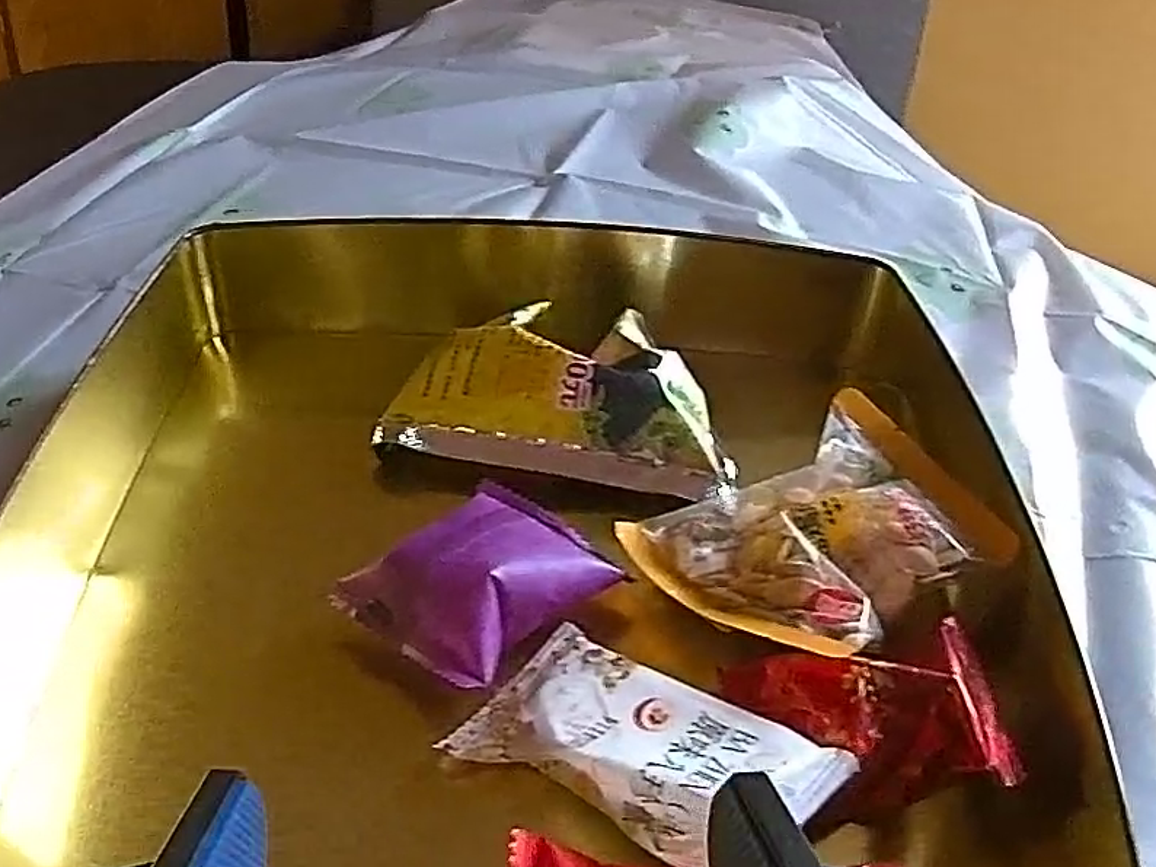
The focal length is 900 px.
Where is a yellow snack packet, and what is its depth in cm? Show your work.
Pixel: (501, 392)
Edge pixels: (419, 366), (707, 412)
Apparent span = √((707 - 419)² + (412 - 366)²) = 292 px
Physical span ≈ 9.6 cm
Distance from the camera = focal length · physical span / apparent span = 900 · 9.6 / 292 = 29.6 cm
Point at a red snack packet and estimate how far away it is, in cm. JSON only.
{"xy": [922, 722], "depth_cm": 19.6}
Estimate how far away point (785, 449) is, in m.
0.306
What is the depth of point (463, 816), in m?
0.217
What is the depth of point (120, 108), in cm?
57.6
